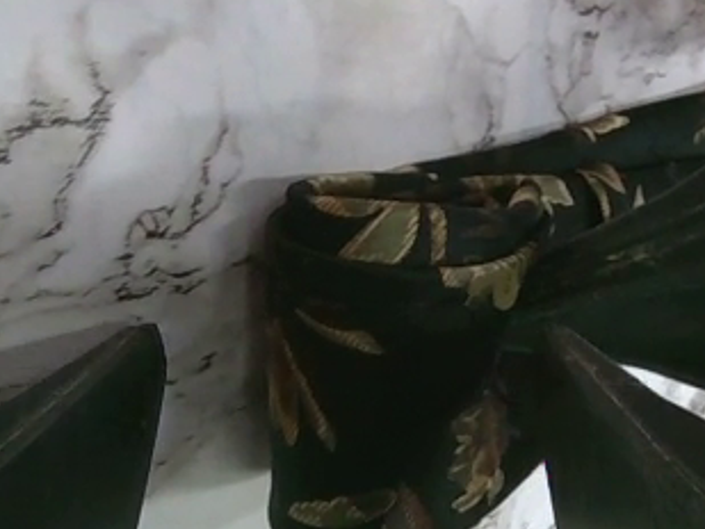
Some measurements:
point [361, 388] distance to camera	142 millimeters.
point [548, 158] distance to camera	221 millimeters.
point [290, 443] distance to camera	152 millimeters.
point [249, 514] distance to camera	182 millimeters.
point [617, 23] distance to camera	245 millimeters.
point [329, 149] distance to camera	178 millimeters.
